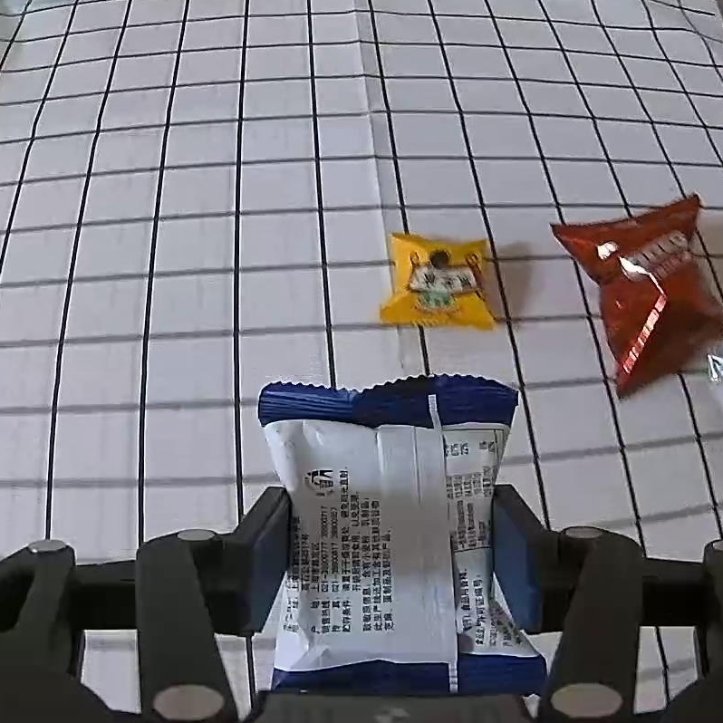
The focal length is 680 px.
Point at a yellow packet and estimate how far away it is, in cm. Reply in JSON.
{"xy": [438, 274], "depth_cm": 33.8}
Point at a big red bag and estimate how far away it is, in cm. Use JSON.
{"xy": [660, 312], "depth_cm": 32.0}
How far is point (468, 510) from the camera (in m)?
0.143
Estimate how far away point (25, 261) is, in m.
0.346
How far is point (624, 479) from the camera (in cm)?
32.1
